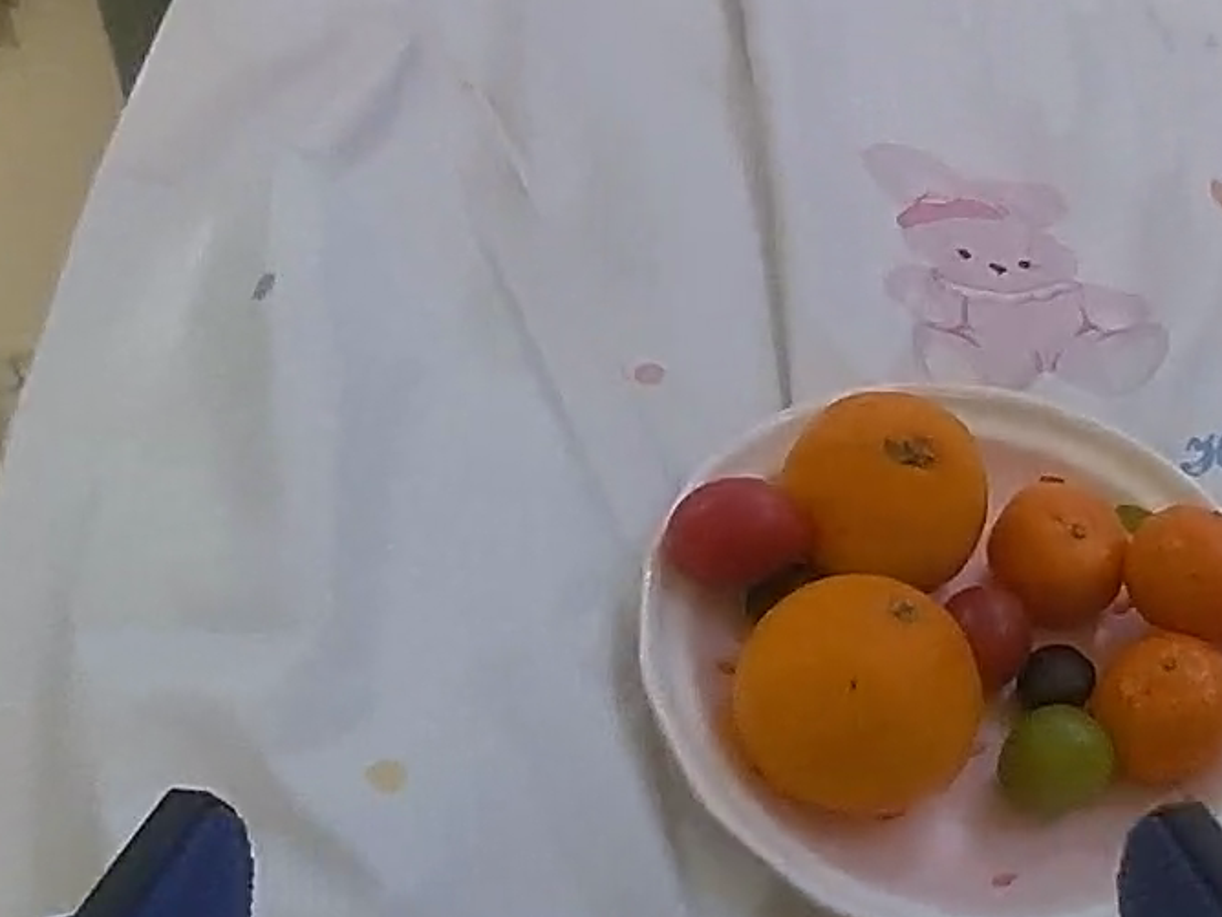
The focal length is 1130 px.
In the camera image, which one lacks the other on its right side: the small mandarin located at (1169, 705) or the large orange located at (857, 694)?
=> the small mandarin
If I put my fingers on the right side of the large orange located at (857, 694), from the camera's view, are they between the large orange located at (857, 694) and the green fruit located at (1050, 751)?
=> yes
